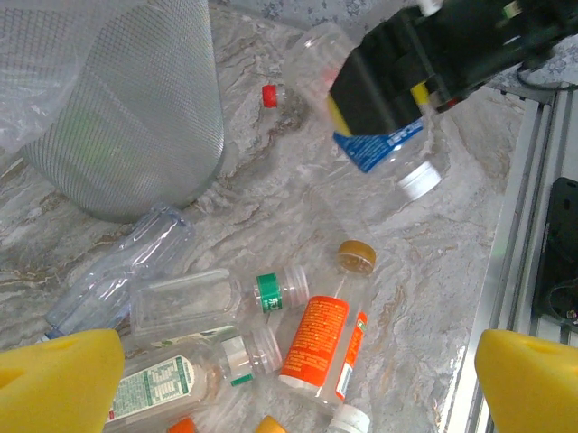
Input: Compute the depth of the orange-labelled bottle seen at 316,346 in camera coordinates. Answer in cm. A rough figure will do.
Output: 29 cm, roughly.
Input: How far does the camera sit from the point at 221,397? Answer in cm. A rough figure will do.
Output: I'd say 33 cm.
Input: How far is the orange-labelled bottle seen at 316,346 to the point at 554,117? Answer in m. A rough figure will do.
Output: roughly 0.51 m
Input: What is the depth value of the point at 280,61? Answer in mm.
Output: Somewhere near 583 mm.
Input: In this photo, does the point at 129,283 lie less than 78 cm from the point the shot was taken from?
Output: Yes
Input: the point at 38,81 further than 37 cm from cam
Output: No
